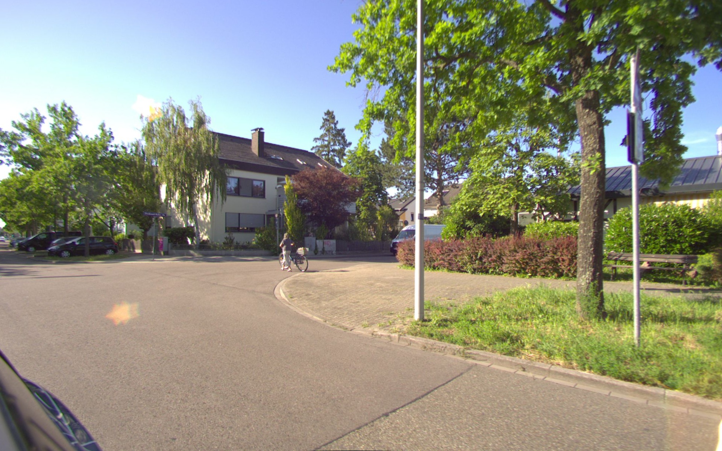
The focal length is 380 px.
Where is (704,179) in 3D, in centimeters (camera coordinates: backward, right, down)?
(-1446, 1344, -166)

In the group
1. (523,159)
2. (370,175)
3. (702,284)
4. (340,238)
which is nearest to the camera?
(702,284)

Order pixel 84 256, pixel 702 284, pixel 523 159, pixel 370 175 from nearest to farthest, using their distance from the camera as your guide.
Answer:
pixel 702 284, pixel 523 159, pixel 84 256, pixel 370 175

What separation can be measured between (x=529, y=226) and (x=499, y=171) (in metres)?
3.90

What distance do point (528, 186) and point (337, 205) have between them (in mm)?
15619

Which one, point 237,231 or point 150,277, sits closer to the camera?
point 150,277

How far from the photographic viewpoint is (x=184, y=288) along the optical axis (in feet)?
36.3

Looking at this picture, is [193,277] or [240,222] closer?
[193,277]

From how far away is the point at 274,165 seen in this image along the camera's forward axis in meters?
33.2

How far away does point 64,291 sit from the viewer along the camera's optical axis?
10177mm

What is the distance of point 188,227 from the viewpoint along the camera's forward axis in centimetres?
3074

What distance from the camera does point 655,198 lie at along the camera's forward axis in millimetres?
15555

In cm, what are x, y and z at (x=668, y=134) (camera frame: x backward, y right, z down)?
(-702, 586, -163)

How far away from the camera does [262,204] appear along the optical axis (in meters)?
30.9

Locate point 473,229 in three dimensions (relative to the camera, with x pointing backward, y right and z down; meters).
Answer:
(-18.66, 5.85, 0.27)

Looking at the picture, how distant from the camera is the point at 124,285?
1172cm

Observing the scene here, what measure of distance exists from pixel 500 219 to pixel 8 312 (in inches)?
684

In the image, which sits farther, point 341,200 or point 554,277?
point 341,200

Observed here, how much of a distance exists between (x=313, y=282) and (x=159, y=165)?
15.8 meters

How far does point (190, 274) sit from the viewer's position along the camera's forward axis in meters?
14.8

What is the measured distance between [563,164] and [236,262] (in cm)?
1790

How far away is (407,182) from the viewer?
35.6 m

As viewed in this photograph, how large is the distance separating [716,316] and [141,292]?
12292 millimetres
